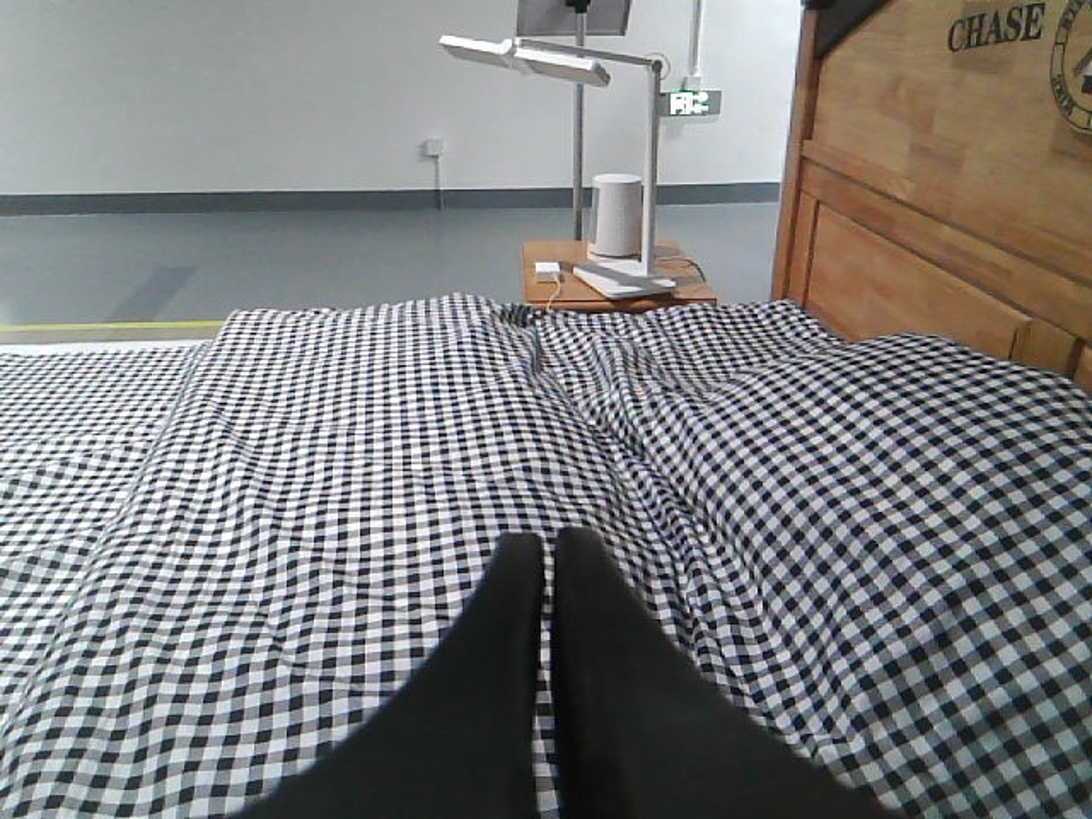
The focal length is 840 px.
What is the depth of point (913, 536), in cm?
68.3
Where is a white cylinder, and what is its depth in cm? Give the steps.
Pixel: (616, 191)
Edges: (615, 174), (615, 256)
Size in pixels = 256 - 174 = 82 px
Physical size ≈ 18.5 cm
Distance from the camera = focal length × physical size / size in pixels = 840 × 18.5 / 82 = 189.5 cm
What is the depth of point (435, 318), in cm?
134.4
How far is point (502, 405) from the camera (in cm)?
104.3
